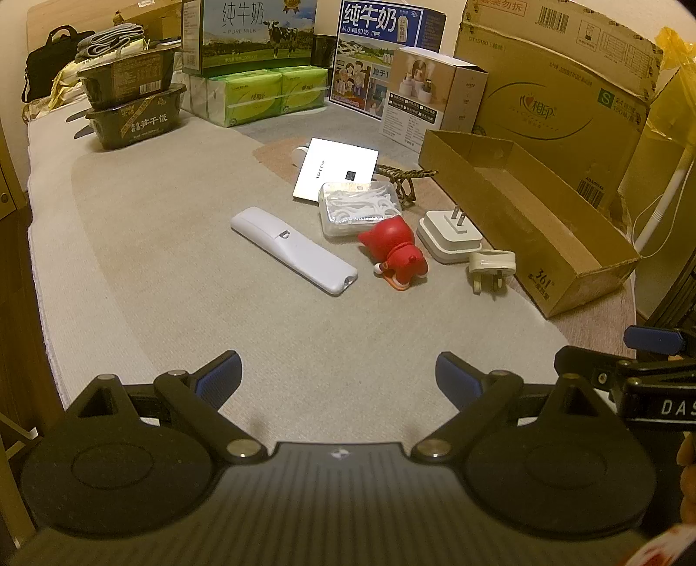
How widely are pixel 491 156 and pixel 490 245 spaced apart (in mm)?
267

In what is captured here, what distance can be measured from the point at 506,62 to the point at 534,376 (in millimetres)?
546

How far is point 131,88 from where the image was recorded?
415 mm

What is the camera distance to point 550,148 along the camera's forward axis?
0.48m

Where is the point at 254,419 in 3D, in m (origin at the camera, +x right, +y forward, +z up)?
(-0.057, 0.198, -0.097)

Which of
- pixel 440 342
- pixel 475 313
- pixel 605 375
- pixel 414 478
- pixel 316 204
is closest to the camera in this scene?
pixel 414 478

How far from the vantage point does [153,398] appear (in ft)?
0.26

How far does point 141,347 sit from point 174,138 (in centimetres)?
44.1

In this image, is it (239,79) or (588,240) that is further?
(239,79)

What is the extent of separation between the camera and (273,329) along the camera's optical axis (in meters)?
0.25

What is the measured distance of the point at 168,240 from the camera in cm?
31.0

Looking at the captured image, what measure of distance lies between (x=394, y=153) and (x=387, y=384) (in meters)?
0.42

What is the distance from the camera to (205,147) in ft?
1.55

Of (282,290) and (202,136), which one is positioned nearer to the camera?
(282,290)

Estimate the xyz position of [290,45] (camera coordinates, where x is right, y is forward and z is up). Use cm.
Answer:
(-10.6, 57.1, 50.0)

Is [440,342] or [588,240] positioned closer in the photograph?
[440,342]

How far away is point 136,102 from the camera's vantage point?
16.86 inches

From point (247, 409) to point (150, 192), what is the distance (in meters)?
0.32

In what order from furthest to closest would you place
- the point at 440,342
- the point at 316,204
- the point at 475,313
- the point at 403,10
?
the point at 403,10
the point at 316,204
the point at 475,313
the point at 440,342

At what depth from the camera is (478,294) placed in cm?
31.2

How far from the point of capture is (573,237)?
1.404ft

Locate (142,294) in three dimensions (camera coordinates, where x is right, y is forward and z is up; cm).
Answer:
(-17.8, 25.6, -1.6)

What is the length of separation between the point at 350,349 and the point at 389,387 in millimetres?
43
